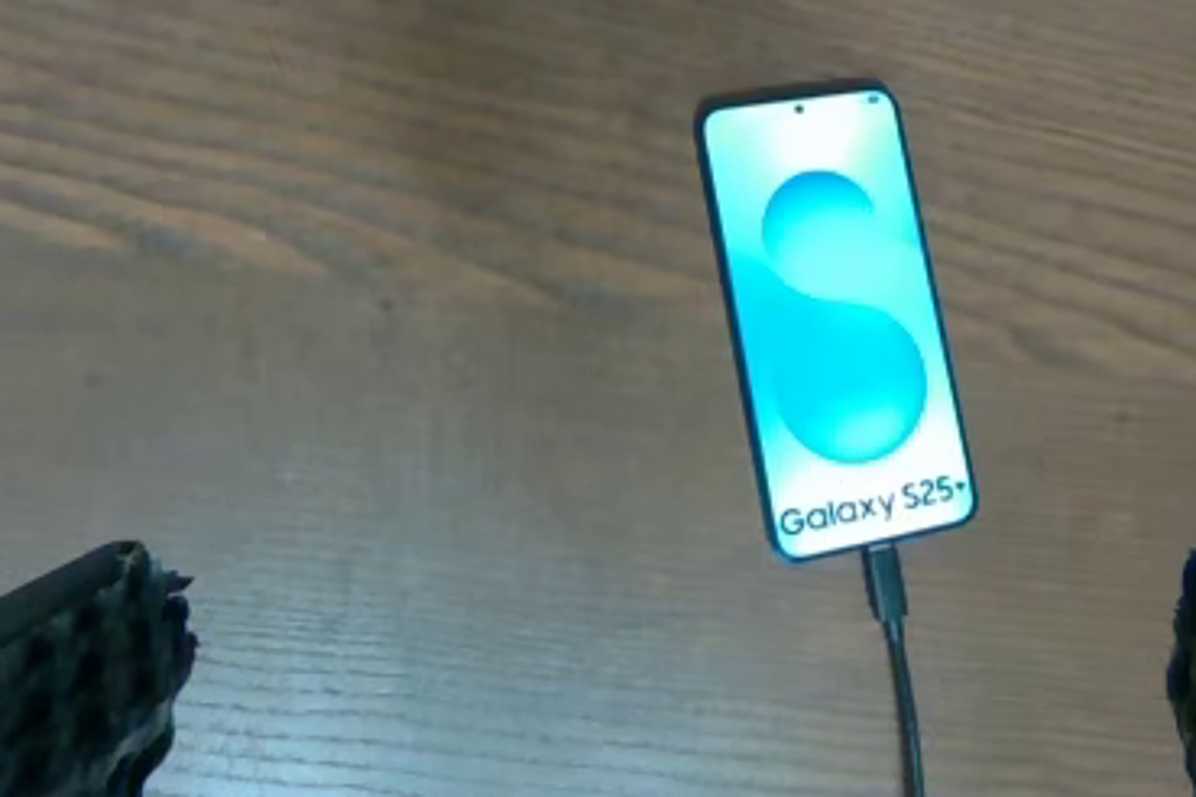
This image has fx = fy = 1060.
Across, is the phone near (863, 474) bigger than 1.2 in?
Yes.

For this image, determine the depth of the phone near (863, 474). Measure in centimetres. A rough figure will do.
The camera is 36 cm from the phone near (863, 474).

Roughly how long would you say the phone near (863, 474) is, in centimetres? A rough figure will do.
It's 16 cm long.

